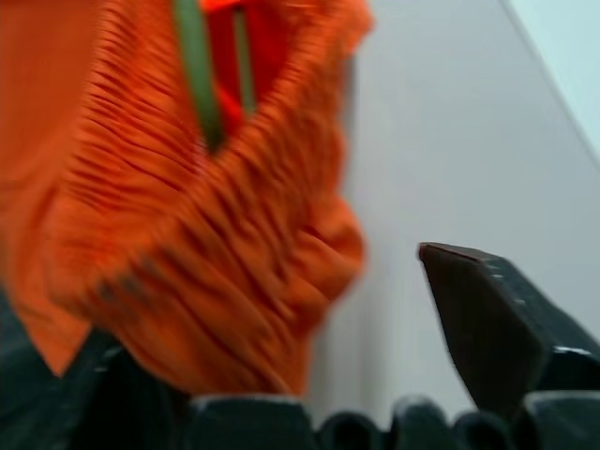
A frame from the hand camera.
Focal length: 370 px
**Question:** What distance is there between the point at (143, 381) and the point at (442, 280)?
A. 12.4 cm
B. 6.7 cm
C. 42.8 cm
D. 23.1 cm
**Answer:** B

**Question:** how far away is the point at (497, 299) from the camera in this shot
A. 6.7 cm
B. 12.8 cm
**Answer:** A

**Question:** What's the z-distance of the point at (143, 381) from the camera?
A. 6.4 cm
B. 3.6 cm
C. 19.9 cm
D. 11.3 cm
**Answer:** A

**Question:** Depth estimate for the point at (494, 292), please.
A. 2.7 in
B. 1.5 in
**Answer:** A

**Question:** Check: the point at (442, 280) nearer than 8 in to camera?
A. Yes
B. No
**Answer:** A

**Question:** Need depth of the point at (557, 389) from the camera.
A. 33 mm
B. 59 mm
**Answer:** B

